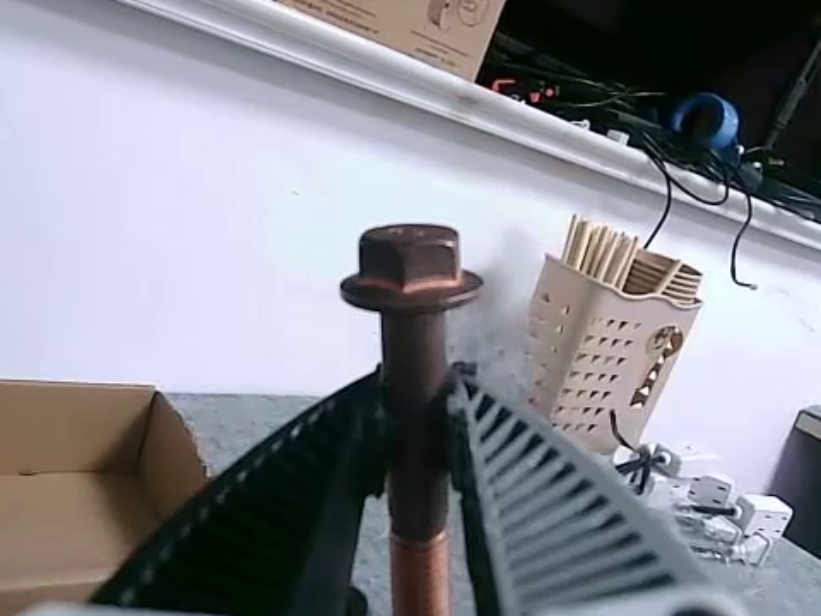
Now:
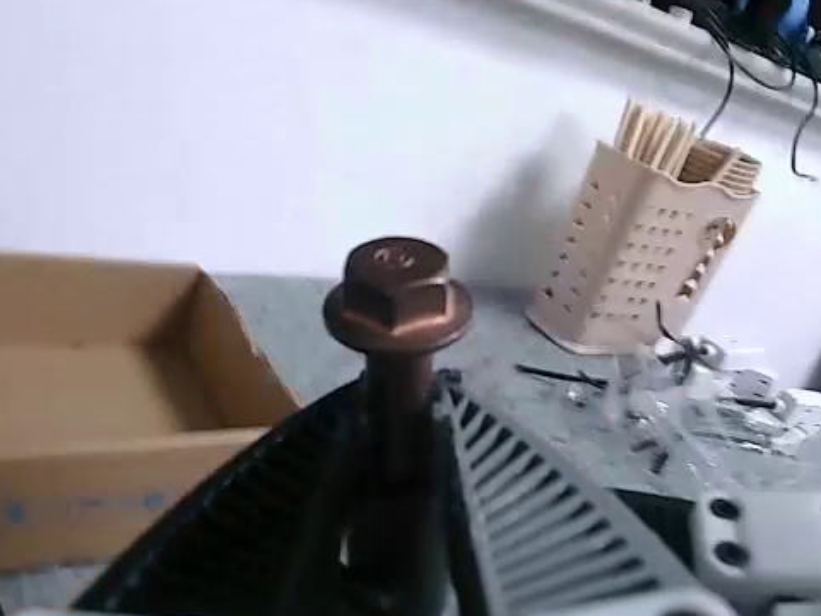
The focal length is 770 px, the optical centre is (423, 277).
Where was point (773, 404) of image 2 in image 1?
[732, 511]
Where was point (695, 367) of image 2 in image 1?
[653, 475]
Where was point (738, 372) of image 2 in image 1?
[696, 479]
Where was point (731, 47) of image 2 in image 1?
[666, 165]
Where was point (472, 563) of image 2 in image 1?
on the gripper
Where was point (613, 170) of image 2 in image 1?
[562, 283]
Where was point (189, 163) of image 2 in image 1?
[146, 283]
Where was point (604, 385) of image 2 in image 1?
hidden
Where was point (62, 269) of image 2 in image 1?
[13, 394]
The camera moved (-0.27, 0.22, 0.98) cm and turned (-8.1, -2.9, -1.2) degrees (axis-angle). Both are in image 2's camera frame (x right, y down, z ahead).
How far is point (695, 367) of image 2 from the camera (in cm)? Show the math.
Match in image 1: (653, 475)
Lens distortion: small
With the camera's turn undone = (653, 475) rotated by (8.1, 2.9, 1.2) degrees = (686, 370)
Disparity in x = 686 - 695 = -9 px, too small to triangulate
Depth ≈ 58.5 cm
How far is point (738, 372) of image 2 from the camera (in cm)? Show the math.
Match in image 1: (696, 479)
Lens distortion: small
With the camera's turn undone = (696, 479) rotated by (8.1, 2.9, 1.2) degrees = (729, 375)
Disparity in x = 729 - 738 = -9 px, too small to triangulate
Depth ≈ 60.8 cm
